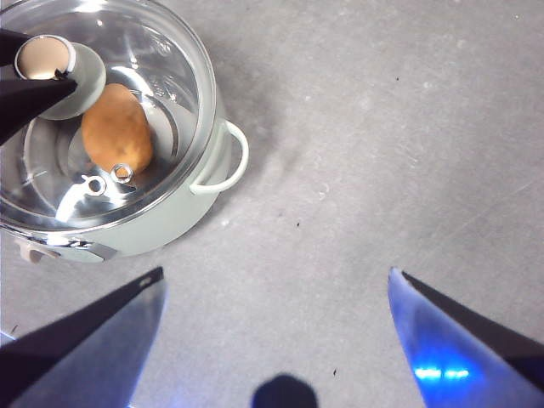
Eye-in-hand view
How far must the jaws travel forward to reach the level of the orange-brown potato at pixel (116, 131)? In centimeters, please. Approx. 24.7 centimeters.
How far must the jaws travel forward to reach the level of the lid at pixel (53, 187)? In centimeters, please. Approx. 27.1 centimeters.
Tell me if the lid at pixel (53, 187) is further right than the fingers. Nope
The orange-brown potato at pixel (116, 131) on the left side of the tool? Yep
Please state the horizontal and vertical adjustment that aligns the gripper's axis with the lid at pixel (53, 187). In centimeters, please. Left 23.7 centimeters, down 6.0 centimeters.
